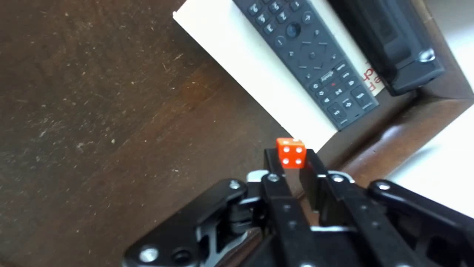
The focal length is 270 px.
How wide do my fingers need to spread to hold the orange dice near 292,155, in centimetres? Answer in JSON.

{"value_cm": 1.6}

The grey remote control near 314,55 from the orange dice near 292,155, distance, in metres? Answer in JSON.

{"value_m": 0.109}

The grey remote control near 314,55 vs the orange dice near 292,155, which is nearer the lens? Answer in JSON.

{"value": "orange dice"}

